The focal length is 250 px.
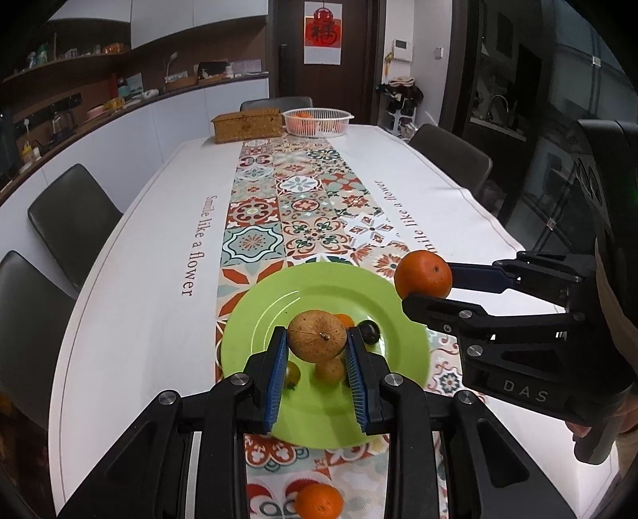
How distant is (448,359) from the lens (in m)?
0.245

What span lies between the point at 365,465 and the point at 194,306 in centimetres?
27.4

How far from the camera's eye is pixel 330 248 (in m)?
0.371

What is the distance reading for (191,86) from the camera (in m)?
1.247

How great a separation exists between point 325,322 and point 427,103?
2180 millimetres

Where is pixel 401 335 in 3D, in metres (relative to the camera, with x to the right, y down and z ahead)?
(0.094, 0.071, 0.254)

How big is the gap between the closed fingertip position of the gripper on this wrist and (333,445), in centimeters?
12.2

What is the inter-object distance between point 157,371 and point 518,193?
5.504 ft

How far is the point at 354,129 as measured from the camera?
90.5 centimetres

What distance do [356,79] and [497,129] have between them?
138.9cm

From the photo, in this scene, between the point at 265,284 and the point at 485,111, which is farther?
the point at 485,111

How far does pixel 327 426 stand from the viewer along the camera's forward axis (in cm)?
18.8

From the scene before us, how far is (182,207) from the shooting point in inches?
18.32

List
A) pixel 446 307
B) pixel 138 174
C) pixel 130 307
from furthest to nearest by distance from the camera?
pixel 138 174, pixel 130 307, pixel 446 307

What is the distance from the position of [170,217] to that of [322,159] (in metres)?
0.423

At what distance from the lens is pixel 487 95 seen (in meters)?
1.625

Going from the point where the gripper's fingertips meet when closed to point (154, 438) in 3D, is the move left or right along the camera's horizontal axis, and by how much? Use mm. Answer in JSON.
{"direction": "left", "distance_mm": 45}

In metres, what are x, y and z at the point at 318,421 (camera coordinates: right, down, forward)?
(0.002, 0.136, 0.193)

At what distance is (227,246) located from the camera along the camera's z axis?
1.225ft

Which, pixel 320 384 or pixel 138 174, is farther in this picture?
pixel 138 174

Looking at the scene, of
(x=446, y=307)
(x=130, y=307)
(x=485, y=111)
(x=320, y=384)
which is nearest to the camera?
(x=446, y=307)

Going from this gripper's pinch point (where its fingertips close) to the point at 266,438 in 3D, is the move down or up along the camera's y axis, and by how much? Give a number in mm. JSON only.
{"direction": "down", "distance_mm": 123}

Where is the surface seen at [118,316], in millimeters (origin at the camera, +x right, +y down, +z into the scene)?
(-294, 67, 272)

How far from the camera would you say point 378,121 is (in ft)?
6.365

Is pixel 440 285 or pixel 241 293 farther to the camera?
pixel 241 293

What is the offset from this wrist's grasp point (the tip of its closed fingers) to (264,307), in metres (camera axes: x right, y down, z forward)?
(-0.059, 0.007, 0.147)

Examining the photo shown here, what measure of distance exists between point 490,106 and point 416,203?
2671mm
